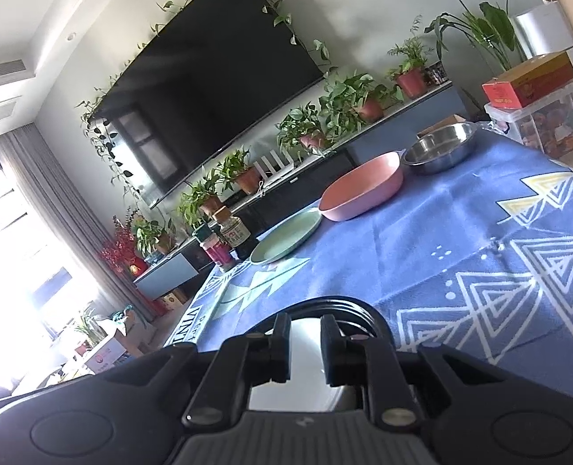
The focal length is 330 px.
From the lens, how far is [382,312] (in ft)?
0.724

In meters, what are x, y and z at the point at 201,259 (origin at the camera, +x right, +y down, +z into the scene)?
(-0.550, 0.171, 2.073)

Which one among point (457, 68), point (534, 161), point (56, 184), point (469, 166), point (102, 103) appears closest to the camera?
point (534, 161)

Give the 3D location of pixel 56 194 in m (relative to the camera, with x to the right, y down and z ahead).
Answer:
(-1.788, -0.304, 2.103)

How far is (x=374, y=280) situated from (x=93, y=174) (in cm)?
245.7

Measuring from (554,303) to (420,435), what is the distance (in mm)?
136

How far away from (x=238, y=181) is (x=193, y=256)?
2.024ft

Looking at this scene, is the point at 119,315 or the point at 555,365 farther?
the point at 119,315

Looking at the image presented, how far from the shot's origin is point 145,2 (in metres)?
1.493

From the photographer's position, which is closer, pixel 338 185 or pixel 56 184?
pixel 338 185

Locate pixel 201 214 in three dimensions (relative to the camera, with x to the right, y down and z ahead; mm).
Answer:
(-499, -107, 1886)

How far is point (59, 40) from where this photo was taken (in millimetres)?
1511

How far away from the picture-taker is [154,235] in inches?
82.09

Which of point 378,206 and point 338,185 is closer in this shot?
point 378,206

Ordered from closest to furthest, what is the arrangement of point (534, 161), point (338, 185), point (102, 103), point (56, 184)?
1. point (534, 161)
2. point (338, 185)
3. point (102, 103)
4. point (56, 184)

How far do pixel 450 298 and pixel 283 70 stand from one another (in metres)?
1.632

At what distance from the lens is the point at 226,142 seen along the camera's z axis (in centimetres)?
180.4

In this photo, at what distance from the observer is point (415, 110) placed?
135.8 centimetres

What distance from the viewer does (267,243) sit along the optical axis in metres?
0.529

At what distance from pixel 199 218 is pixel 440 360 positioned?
1.898 m

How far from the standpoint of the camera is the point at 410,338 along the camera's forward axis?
0.181 metres

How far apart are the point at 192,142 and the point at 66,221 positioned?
1.227 metres

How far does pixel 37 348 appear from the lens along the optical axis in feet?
5.584
